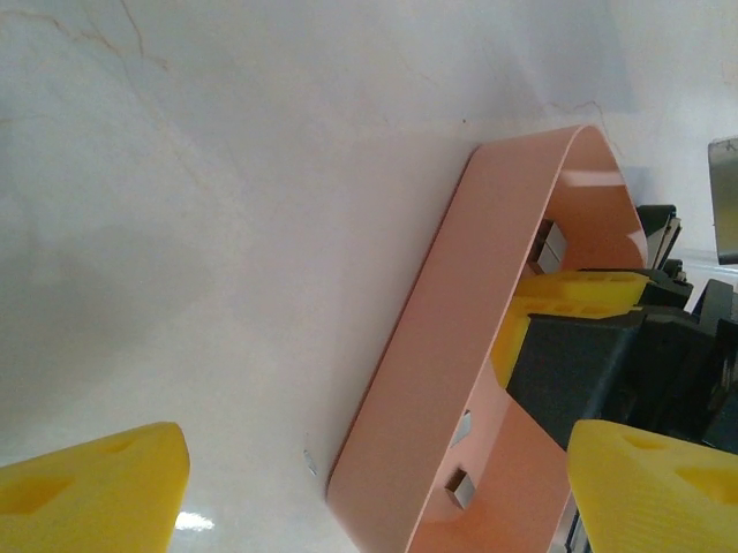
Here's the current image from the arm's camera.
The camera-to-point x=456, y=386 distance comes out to fourteen centimetres.
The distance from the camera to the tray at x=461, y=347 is fifteen centimetres.
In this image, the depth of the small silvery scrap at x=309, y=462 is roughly sixteen centimetres.
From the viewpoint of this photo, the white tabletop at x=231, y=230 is twelve centimetres away.
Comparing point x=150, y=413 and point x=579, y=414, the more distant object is point x=579, y=414.
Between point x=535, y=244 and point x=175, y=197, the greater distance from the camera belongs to point x=535, y=244.
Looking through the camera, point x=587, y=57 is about twenty-four centimetres away.
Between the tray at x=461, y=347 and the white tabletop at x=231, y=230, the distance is eight centimetres.
